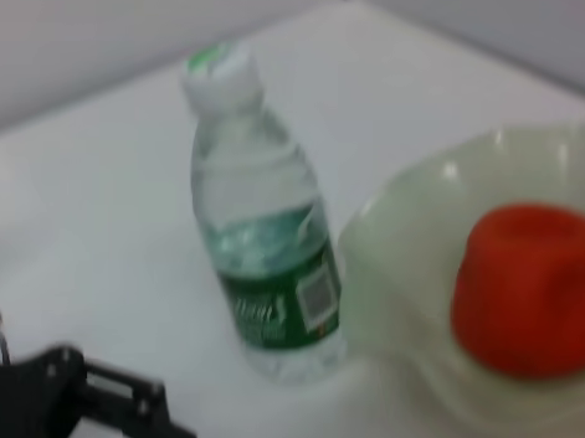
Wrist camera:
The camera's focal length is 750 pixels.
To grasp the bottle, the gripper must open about 5.7 centimeters.
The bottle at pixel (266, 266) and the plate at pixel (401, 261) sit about 10.1 centimeters from each other.
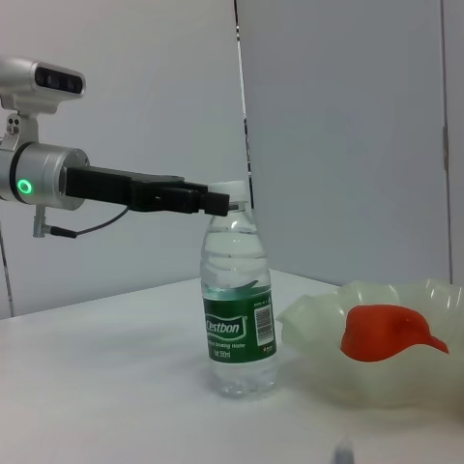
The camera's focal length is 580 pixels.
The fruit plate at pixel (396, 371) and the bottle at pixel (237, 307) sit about 13.0 centimeters from each other.
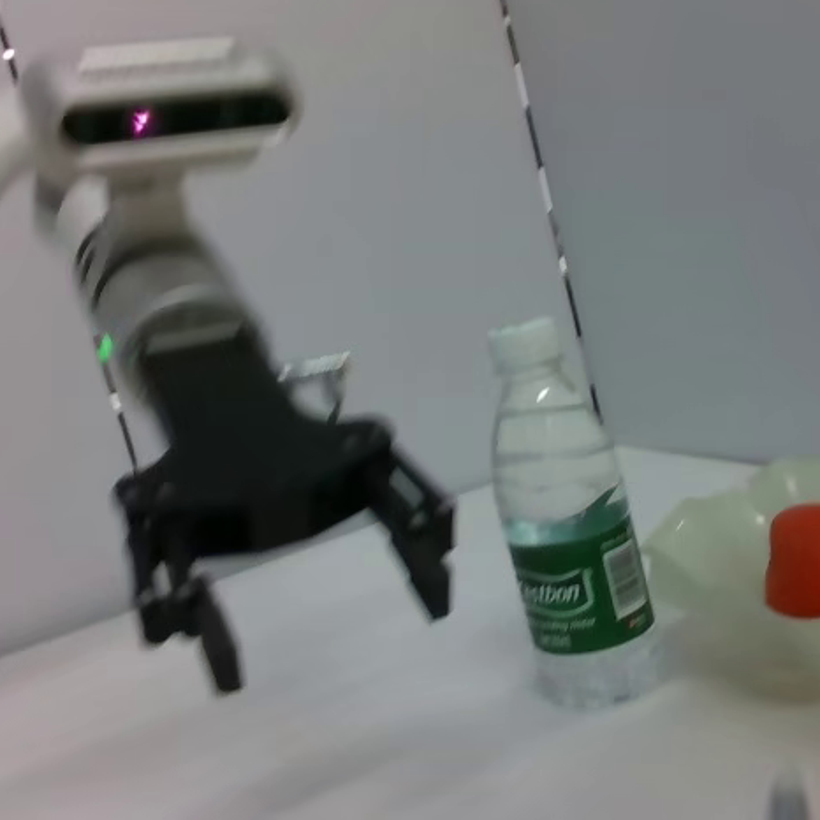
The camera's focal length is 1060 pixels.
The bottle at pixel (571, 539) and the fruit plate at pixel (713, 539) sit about 11.8 centimeters from each other.
